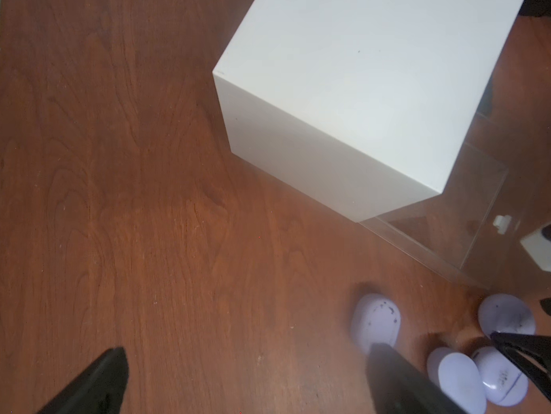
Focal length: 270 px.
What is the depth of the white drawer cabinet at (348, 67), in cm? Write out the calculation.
Real size ≈ 16.8 cm
Edge pixels: (241, 22), (472, 119)
Size in the image = √((472 - 241)² + (119 - 22)²) = 251 px
Depth = focal length × real size / size in the image = 270 × 16.8 / 251 = 18.1 cm
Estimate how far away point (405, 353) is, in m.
0.285
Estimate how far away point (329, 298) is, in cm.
29.5
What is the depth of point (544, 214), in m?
0.301
